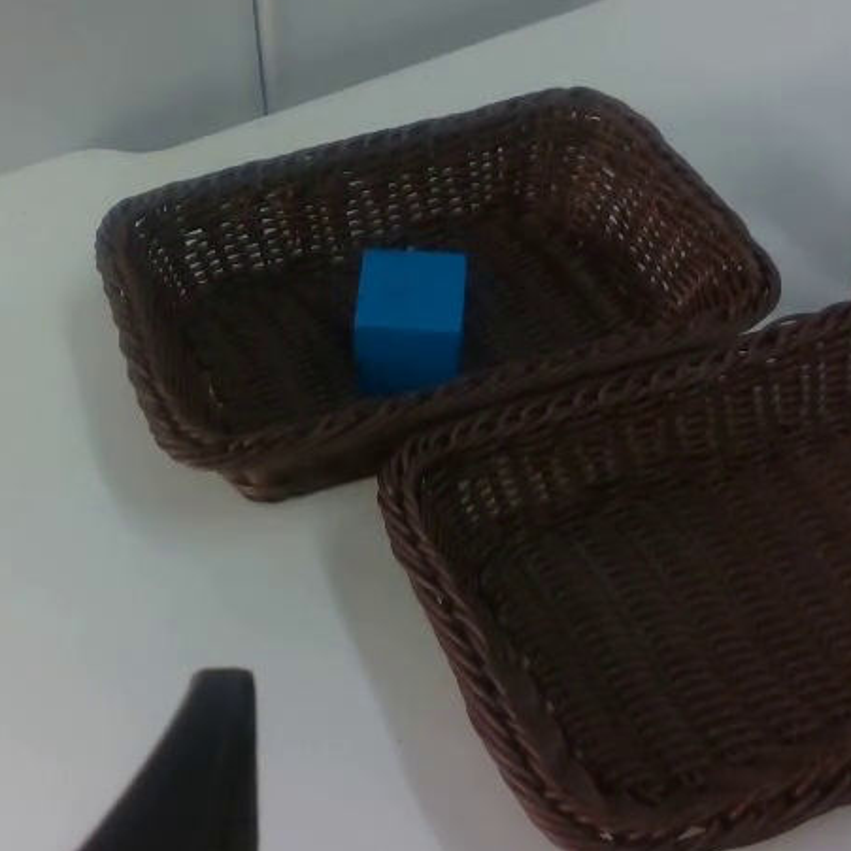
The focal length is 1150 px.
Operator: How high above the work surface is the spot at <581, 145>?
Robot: 5.1 cm.
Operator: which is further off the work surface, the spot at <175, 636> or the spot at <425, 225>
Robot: The spot at <425, 225>.
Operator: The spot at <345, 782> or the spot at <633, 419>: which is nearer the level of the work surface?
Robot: The spot at <345, 782>.
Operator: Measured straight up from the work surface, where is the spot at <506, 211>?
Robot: 1.9 cm.
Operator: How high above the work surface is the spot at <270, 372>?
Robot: 1.6 cm.
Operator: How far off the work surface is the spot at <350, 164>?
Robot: 6.4 cm.
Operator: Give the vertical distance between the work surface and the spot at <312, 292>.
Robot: 1.5 cm.
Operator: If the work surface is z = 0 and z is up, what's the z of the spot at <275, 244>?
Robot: 3.3 cm.
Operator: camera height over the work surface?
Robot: 43.6 cm.
